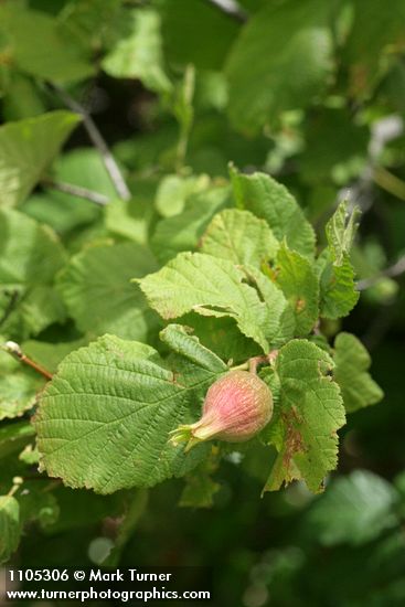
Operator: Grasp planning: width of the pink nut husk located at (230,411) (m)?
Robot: Maybe 0.020 m.
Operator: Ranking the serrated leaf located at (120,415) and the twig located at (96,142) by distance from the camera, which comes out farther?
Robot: The twig, I'd say.
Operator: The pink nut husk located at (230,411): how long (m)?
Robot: Roughly 0.034 m at its longest.
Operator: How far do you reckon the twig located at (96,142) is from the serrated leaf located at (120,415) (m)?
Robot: 0.255 m
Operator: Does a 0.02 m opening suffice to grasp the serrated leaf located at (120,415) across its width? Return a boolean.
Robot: false
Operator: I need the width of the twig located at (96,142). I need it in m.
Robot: I'd estimate 0.005 m.
